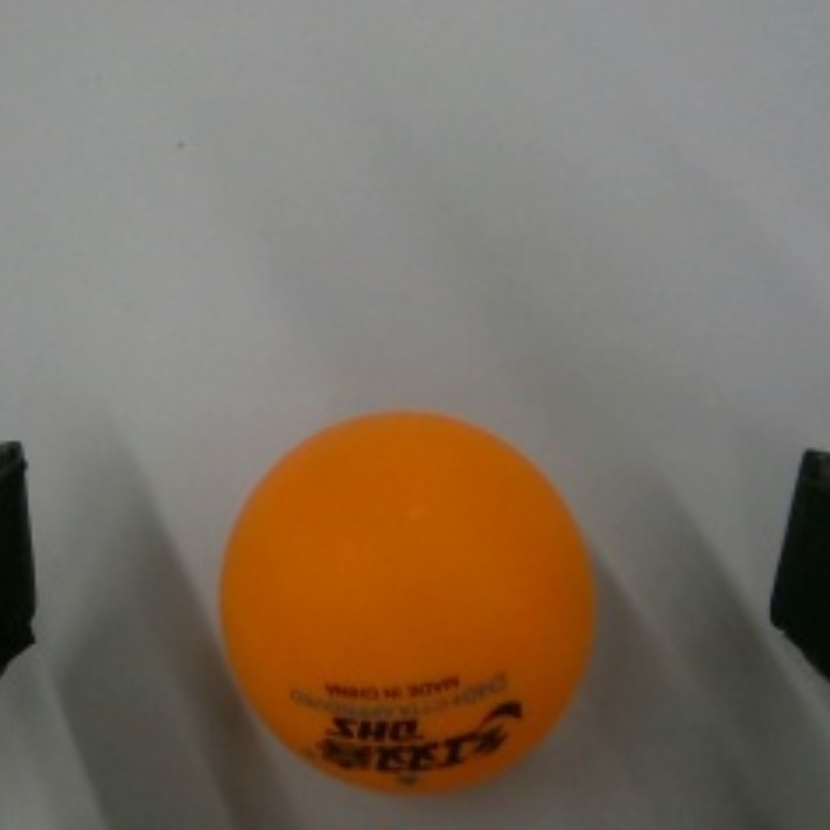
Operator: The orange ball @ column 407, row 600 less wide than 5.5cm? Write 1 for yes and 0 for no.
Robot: 1
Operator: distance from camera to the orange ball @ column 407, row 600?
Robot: 6.7cm.
